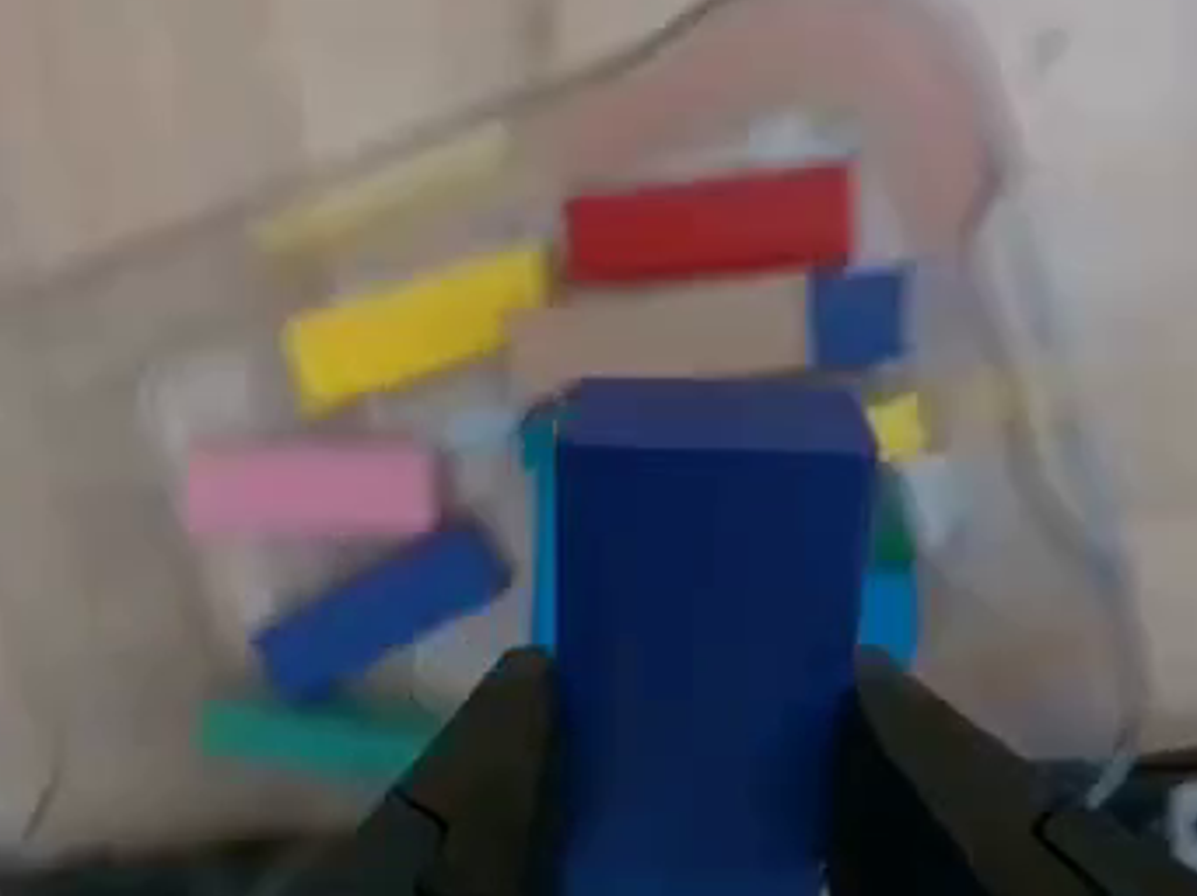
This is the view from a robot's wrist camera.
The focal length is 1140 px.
[request] For this image, determine the depth of the long blue block at (446,575). In centimeters, please.
[reply] 32.4
[request] Find the true width of the long blue block at (446,575). In centimeters, please.
[reply] 2.4
